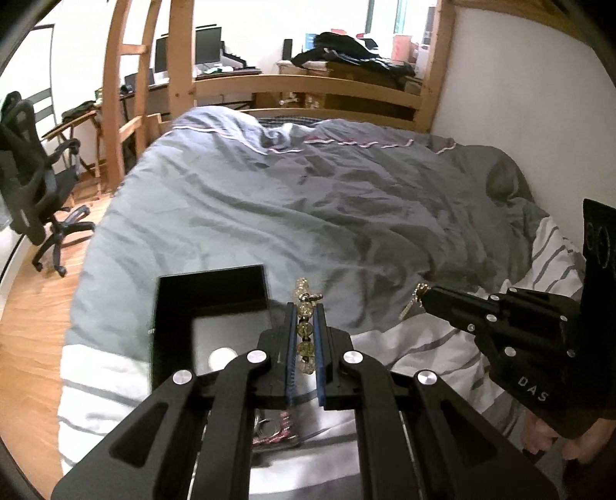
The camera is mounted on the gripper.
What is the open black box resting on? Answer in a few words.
The bed
How far apart, point to point, are the spot at pixel x=146, y=252 and the point near x=424, y=346? No need to be exact.
Approx. 39 centimeters
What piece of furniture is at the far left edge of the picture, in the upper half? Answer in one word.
Chair
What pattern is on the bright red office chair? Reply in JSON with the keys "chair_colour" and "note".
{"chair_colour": "black", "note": "The office chair is black, not bright red, and no pattern can be seen on it."}
From the camera, how far is the point near x=424, y=346? No need to be exact.
Approx. 26 centimeters
Depth estimate for the rumpled grey duvet near x=308, y=200, please. No need to be exact.
Approx. 39 centimeters
